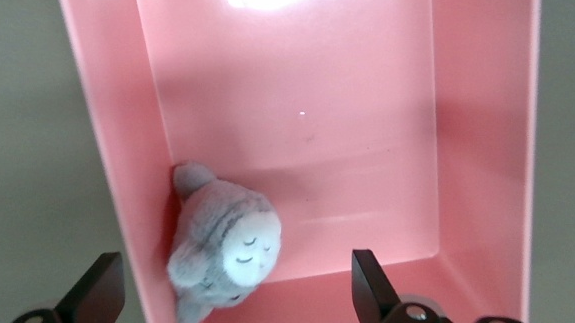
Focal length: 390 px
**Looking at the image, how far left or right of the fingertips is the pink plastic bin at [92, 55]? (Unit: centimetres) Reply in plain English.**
With respect to the gripper tips, the lateral displacement of the pink plastic bin at [92, 55] is 8.3 cm to the left.

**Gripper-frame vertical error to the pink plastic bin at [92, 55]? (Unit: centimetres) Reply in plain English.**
The up/down move of the end effector in its own frame that lines it up with the pink plastic bin at [92, 55] is 8.7 cm up.

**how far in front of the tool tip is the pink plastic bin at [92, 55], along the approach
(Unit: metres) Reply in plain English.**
Ignoring sideways offset, the pink plastic bin at [92, 55] is ahead of the fingertips along the gripper's axis by 0.060 m.

